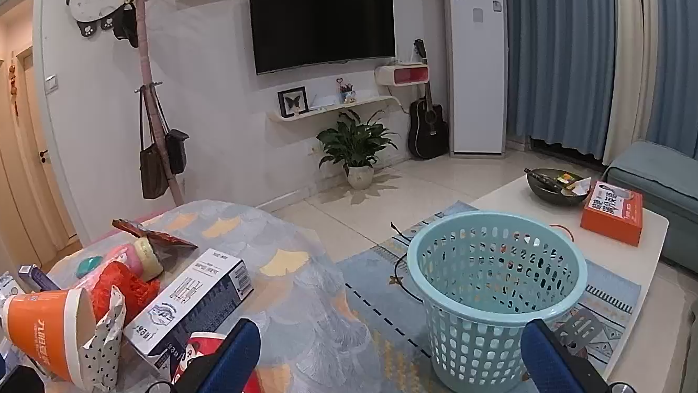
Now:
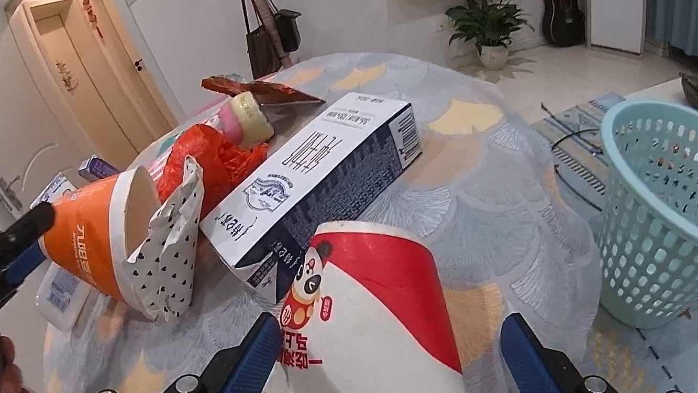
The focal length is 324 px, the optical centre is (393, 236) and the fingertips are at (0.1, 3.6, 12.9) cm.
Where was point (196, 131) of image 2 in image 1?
[115, 267]
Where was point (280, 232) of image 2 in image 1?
[170, 338]
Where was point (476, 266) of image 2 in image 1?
[278, 355]
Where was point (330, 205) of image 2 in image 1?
[197, 323]
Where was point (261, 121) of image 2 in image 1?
[155, 262]
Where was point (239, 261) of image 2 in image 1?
[149, 353]
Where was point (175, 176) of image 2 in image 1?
[104, 297]
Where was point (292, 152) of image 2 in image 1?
[175, 289]
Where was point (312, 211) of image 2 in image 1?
[187, 326]
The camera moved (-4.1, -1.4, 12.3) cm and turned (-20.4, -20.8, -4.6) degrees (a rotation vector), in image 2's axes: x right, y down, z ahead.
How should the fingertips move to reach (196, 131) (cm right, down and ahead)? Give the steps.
In image 1: (115, 267)
Lens distortion: too large to triangulate
Estimated depth ~ 18.3 cm
Right of the camera ~ -13.5 cm
Down from the camera ~ -7.2 cm
Offset = (right, down, depth) - fingertips = (-13.5, -7.2, 18.3) - (0.1, 3.6, 12.9) = (-13.6, -10.8, 5.4) cm
Is that point where the fingertips would close? no
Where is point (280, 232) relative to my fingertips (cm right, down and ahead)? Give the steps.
In image 1: (170, 338)
Lens distortion: too large to triangulate
Estimated depth ~ 14.6 cm
Right of the camera ~ -5.3 cm
Down from the camera ~ -0.2 cm
Offset = (right, down, depth) - fingertips = (-5.3, -0.2, 14.6) - (0.1, 3.6, 12.9) = (-5.4, -3.8, 1.7) cm
Is that point where the fingertips would close? no
